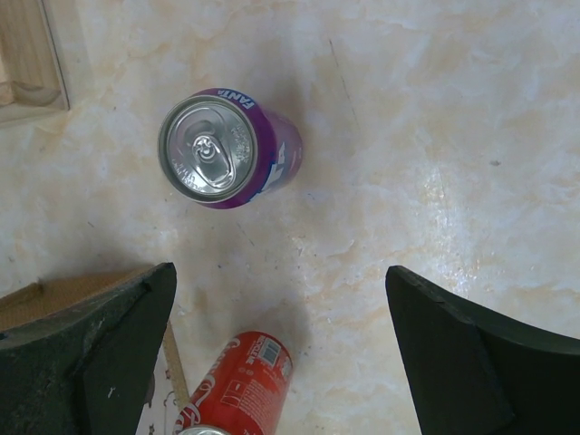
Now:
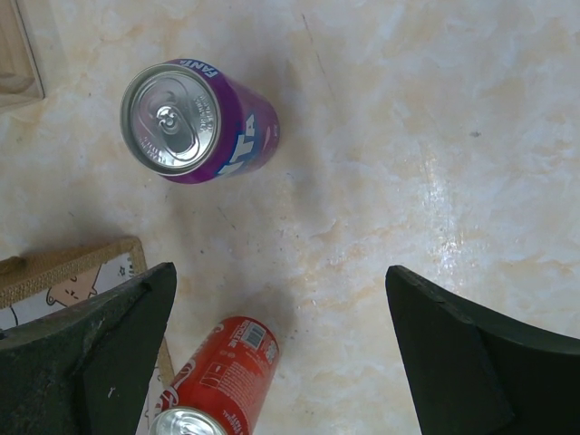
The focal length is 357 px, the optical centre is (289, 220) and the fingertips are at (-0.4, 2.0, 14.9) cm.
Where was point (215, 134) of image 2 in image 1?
[251, 165]
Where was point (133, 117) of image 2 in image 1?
[170, 144]
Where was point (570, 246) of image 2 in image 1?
out of view
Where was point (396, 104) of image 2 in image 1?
[418, 131]
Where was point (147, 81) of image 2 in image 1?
[185, 109]
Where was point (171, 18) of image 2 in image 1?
[199, 38]
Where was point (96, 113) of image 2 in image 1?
[120, 126]
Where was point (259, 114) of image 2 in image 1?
[287, 140]
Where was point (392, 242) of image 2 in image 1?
[409, 264]
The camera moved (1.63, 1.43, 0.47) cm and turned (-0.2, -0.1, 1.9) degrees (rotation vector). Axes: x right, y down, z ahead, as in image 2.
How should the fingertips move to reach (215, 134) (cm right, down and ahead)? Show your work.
Same point in image 1: (251, 165)
Lens distortion: small
Corrected for the turn = (251, 165) rotated by (0.2, 0.1, -1.9) degrees = (250, 165)
Shift in x = 250 - 215 = 35 px
Pixels from centre = 250 - 289 = -39 px
Depth = (focal length * move right - pixels from centre * move ahead) / shift = (357 * 1.63 - (-39) * 0.47) / 35 = (581.91 - (-18.33)) / 35 = 600.24 / 35 = 17.1 cm
Right of the camera = (x - centre x) * depth / focal length = (215 - 289) * 17.1 / 357 = -3.5 cm
Down from the camera = (y - centre y) * depth / focal length = (134 - 220) * 17.1 / 357 = -4.1 cm
From the fingertips = (right, down, depth) - fingertips = (-3.5, -4.1, 17.1) - (-0.4, 2.0, 14.9) = (-3.1, -6.1, 2.2) cm
Between the fingers? no
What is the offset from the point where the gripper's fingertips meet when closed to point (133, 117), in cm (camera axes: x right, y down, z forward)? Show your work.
Same point in image 1: (170, 144)
Lens distortion: small
Corrected for the turn = (170, 144) rotated by (0.2, 0.1, -1.9) degrees = (168, 147)
Shift in x = 168 - 133 = 35 px
Pixels from centre = 168 - 289 = -121 px
Depth = (focal length * move right - pixels from centre * move ahead) / shift = (357 * 1.63 - (-121) * 0.47) / 35 = (581.91 - (-56.87)) / 35 = 638.78 / 35 = 18.3 cm
Right of the camera = (x - centre x) * depth / focal length = (133 - 289) * 18.3 / 357 = -8.0 cm
Down from the camera = (y - centre y) * depth / focal length = (117 - 220) * 18.3 / 357 = -5.3 cm
From the fingertips = (right, down, depth) - fingertips = (-8.0, -5.3, 18.3) - (-0.4, 2.0, 14.9) = (-7.6, -7.3, 3.4) cm
Between the fingers? no
